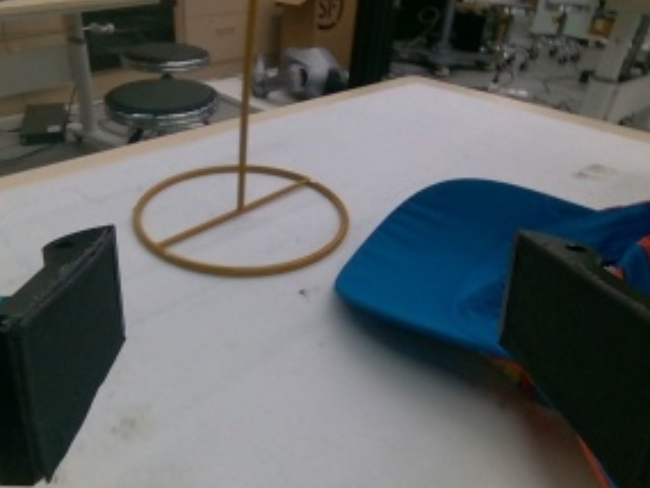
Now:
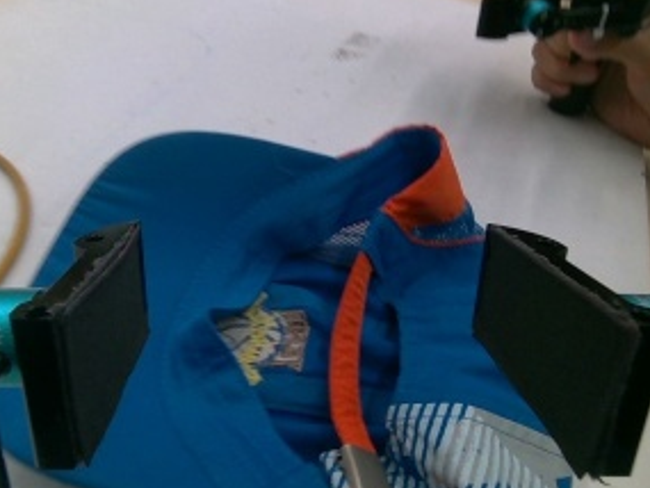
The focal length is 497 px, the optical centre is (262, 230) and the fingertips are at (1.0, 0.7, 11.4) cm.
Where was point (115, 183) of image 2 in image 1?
[419, 205]
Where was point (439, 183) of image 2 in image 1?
out of view
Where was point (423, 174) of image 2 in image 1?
out of view
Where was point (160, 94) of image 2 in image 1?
[432, 176]
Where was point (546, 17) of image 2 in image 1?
out of view
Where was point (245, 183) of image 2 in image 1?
[520, 218]
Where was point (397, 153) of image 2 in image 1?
[648, 219]
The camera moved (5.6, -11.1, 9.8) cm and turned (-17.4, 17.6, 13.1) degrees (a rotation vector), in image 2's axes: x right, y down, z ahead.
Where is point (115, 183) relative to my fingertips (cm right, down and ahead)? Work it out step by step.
Same point in image 1: (419, 205)
Lens distortion: small
With the camera's turn undone = (419, 205) rotated by (17.4, -17.6, -13.1) degrees = (239, 32)
Shift in y = 32 - 183 = -151 px
Pixels from centre = 32 - 230 = -198 px
Depth = (focal length * move down - pixels from centre * move ahead) / shift = (497 * (-11.1) - (-198) * 9.8) / (-151) = (-5516.7 - (-1940.4)) / (-151) = -3576.3 / (-151) = 23.7 cm
Right of the camera = (x - centre x) * depth / focal length = (115 - 262) * 23.7 / 497 = -7.0 cm
Down from the camera = (y - centre y) * depth / focal length = (183 - 230) * 23.7 / 497 = -2.2 cm
Offset = (right, down, depth) - fingertips = (-7.0, -2.2, 23.7) - (1.0, 0.7, 11.4) = (-8.0, -2.9, 12.3) cm
If I closed now, would that point be between the fingertips? no
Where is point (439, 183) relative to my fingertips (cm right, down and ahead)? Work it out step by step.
Same point in image 1: out of view, so can't triangulate
Estimated depth: about 21.3 cm
Right of the camera = (x - centre x) * depth / focal length = (439 - 262) * 21.3 / 497 = 7.6 cm
Down from the camera = (y - centre y) * depth / focal length = (183 - 230) * 21.3 / 497 = -2.0 cm
Offset = (right, down, depth) - fingertips = (7.6, -2.0, 21.3) - (1.0, 0.7, 11.4) = (6.6, -2.7, 9.9) cm
If I closed now, would that point be between the fingertips? no
